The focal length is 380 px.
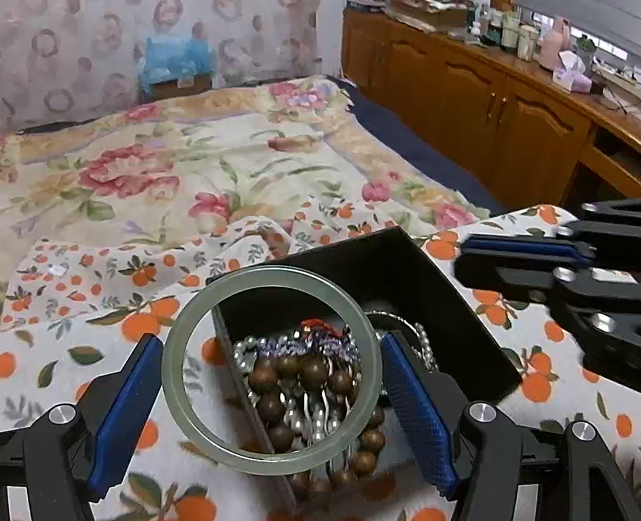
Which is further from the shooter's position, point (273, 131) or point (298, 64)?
point (298, 64)

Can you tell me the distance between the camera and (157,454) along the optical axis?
17.7 centimetres

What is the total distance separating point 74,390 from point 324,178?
769 mm

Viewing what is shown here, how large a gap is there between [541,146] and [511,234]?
1.085m

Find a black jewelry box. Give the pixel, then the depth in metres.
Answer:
[452,302], 0.210 metres

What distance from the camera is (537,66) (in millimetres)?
1257

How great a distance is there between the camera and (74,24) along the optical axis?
123.1 centimetres

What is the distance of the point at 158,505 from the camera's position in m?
0.156

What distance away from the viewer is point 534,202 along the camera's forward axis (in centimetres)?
126.1

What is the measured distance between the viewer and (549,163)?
1151 mm

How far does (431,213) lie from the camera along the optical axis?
823 millimetres

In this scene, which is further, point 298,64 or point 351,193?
point 298,64

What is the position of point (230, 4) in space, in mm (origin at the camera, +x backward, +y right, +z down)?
(-1554, -417, -1290)

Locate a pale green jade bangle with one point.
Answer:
(176, 376)

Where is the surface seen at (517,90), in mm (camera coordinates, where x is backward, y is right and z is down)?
(-1165, 749, -606)

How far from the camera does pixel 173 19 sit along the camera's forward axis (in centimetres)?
148.9

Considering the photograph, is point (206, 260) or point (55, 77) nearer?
point (206, 260)

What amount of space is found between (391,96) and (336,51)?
1.699 ft

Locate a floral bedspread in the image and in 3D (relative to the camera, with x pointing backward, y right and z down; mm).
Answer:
(163, 173), at (-860, -384, -214)

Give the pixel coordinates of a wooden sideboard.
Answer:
(520, 118)

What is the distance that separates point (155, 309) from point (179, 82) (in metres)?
1.651
